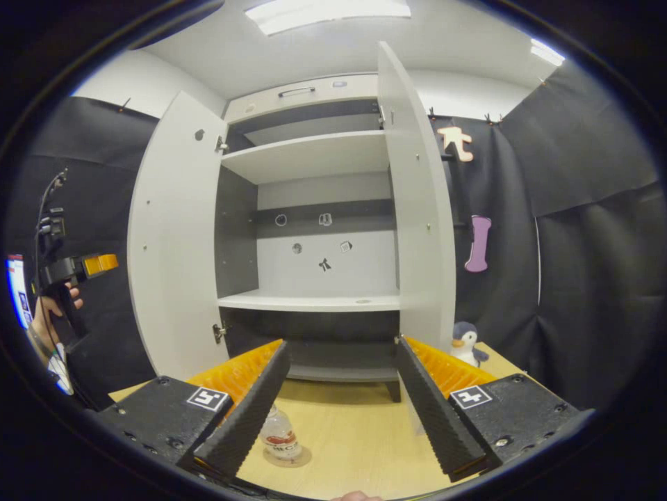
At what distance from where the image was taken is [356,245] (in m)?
0.802

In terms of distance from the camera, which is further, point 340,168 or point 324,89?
point 340,168

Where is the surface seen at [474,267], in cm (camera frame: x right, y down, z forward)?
(66.7, 8.8, 90.2)

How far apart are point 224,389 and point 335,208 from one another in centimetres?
77.5

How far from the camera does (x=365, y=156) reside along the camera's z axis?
0.630 metres

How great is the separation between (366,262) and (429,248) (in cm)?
55.0

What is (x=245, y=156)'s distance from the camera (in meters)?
0.549

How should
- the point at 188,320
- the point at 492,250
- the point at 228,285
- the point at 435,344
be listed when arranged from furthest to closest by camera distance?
the point at 492,250, the point at 228,285, the point at 188,320, the point at 435,344

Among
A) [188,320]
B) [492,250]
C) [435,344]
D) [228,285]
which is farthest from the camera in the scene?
[492,250]

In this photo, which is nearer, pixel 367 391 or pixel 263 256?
pixel 367 391

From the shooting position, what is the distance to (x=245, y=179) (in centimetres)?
71.5

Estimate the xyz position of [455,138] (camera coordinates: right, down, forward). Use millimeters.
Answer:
(654, -695, 929)

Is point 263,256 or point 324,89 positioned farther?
point 263,256

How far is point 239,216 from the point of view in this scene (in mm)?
687

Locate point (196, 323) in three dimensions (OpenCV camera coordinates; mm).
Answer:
(-337, 200, 442)

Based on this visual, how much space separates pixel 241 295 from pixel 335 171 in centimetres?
57.7

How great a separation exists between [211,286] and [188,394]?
540mm

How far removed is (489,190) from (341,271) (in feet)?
2.799

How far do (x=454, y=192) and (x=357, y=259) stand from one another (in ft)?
2.007

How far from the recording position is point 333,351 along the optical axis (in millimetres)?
679

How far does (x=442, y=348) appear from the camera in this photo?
19.5 centimetres

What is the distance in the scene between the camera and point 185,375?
0.357m

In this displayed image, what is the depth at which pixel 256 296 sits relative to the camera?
0.667 metres
